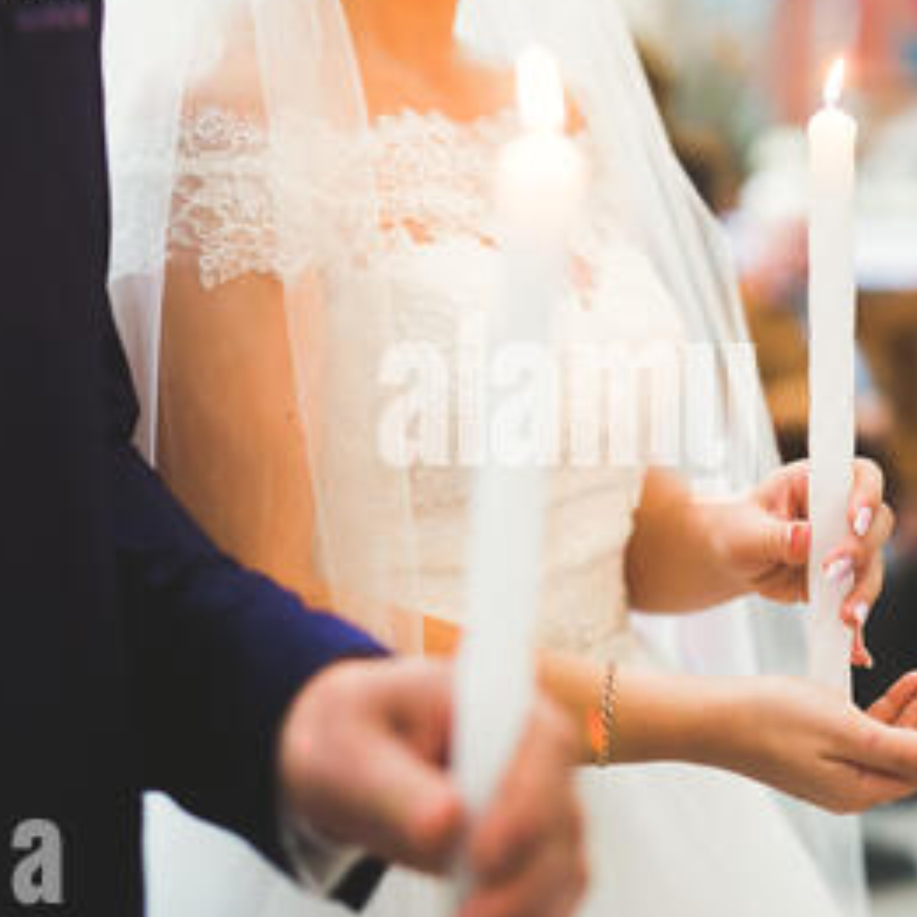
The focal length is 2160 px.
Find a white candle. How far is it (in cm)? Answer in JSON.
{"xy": [512, 477], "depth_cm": 82.5}
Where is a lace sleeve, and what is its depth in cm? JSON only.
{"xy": [225, 197], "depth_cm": 120.5}
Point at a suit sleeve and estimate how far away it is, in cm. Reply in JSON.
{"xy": [208, 645], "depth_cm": 101.4}
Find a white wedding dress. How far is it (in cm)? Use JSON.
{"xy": [631, 810], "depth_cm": 145.0}
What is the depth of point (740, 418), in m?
1.509
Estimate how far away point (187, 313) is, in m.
1.191
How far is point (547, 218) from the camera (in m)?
0.819
